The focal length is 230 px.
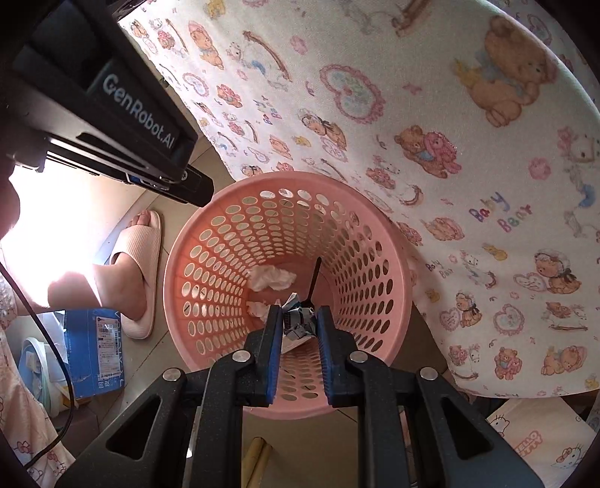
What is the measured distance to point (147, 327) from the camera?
0.37 meters

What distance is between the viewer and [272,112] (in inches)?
5.91

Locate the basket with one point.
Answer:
(173,285)

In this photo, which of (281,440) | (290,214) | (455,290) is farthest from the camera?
(281,440)

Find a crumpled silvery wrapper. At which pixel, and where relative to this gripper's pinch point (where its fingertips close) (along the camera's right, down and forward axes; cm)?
(298, 319), offset (-0.2, -0.2, -1.4)

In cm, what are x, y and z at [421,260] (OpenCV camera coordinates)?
(12.9, 0.8, 22.0)

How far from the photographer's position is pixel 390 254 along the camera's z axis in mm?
220

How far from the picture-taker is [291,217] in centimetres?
30.2

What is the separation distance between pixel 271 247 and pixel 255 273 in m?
0.06

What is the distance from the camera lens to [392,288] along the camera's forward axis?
0.22 meters

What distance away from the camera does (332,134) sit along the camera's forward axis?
135 millimetres

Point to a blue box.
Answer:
[90, 349]

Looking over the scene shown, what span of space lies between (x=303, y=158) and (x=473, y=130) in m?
0.17

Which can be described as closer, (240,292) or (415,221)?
(415,221)

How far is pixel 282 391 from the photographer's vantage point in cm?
20.9

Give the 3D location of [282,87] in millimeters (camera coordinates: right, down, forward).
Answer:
(-10, -98, 112)

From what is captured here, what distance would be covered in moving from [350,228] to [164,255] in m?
0.38

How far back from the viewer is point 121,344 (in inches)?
14.57

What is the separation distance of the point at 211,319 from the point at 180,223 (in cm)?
27.6

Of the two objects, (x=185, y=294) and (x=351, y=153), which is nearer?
(x=351, y=153)

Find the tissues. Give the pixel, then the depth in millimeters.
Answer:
(272, 278), 413 millimeters
